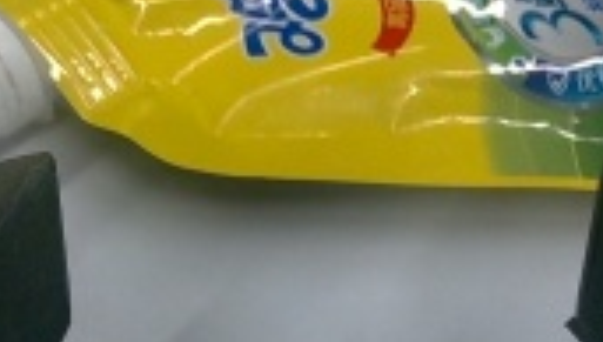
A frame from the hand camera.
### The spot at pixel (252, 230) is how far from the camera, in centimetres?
13.5

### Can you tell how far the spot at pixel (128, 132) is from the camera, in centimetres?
12.5

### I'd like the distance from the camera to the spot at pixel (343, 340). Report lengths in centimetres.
12.5

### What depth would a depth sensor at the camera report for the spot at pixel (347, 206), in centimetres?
14.1

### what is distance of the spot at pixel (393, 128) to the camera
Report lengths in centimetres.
13.5

